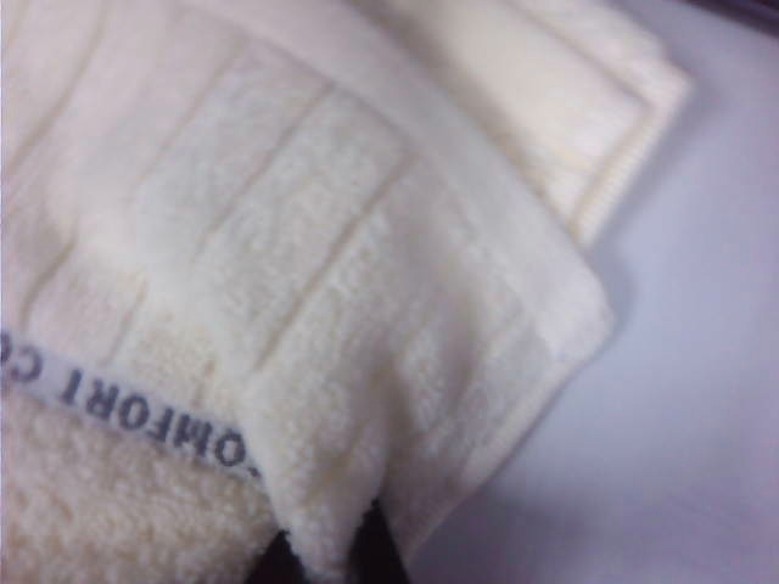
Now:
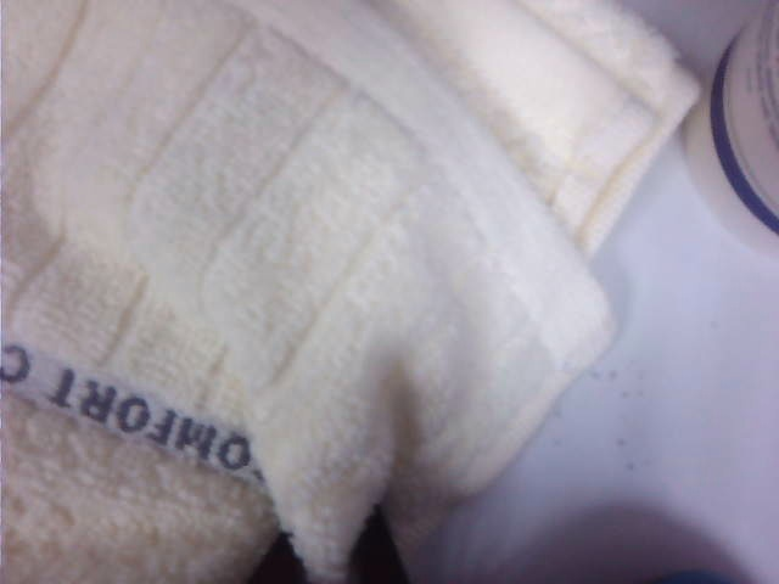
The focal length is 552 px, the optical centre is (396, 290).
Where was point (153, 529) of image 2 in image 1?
moved
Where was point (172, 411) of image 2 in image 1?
moved
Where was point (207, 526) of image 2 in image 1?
moved
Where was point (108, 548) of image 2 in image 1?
moved
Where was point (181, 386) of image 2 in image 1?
moved
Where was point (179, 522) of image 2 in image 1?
moved
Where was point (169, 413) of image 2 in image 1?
moved
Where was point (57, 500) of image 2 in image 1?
moved
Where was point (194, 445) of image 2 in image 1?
moved
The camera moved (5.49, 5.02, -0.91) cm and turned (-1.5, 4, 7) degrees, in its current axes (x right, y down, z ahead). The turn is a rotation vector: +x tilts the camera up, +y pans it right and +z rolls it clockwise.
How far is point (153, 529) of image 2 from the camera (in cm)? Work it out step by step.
Match in image 1: it moved, so can't triangulate
Depth ≈ 8.9 cm
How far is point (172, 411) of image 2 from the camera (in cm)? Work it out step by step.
Match in image 1: it moved, so can't triangulate
Depth ≈ 9.6 cm
